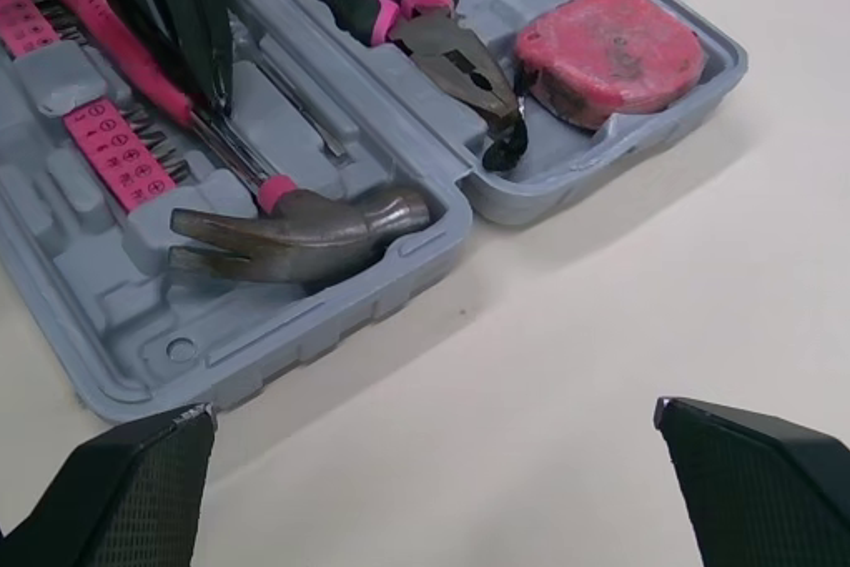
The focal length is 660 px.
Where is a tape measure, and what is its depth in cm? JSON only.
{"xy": [609, 54], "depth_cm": 22.8}
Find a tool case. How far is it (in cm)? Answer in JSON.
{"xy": [323, 321], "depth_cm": 17.6}
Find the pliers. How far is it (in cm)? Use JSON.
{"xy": [421, 25], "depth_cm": 23.9}
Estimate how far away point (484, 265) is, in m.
0.21
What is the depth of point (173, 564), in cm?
8.3
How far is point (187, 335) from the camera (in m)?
0.18
